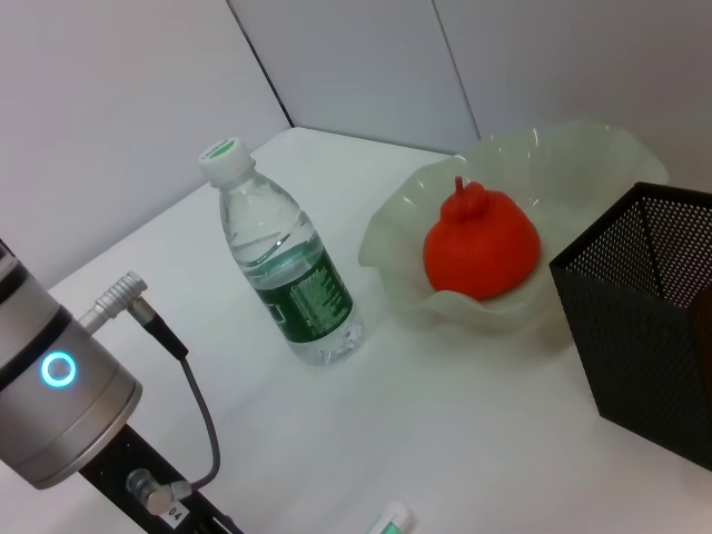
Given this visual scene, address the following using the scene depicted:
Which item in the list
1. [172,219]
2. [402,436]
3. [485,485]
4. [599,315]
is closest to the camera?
[599,315]

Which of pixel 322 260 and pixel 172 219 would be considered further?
pixel 172 219

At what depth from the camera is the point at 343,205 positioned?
0.703m

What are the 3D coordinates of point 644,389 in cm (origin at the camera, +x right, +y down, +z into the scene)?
(13.4, 5.8, 32.3)

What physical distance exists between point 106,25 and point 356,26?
1.058 ft

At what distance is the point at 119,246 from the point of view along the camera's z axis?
863mm

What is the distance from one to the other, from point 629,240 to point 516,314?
0.275ft

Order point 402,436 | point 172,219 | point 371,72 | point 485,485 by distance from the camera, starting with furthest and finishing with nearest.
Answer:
point 172,219
point 371,72
point 402,436
point 485,485

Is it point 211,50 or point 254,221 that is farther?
point 211,50

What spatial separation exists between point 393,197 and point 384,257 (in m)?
0.073

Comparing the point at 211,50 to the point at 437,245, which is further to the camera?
the point at 211,50

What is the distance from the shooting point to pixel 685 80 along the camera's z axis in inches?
17.10

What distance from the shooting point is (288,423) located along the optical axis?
18.49 inches

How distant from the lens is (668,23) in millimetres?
420

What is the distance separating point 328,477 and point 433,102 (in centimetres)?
39.4

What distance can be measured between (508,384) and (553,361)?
3.1 cm

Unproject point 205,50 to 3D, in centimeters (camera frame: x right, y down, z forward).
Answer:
(-20.4, -28.1, 87.4)

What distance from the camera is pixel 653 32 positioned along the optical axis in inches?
17.00

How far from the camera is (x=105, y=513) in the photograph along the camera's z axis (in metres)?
0.474

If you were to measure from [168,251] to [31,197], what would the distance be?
0.187 meters

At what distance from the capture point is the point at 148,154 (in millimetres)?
876

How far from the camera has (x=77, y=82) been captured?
0.806 metres

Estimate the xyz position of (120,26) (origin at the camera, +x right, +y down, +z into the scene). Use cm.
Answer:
(-29.0, -29.0, 81.3)
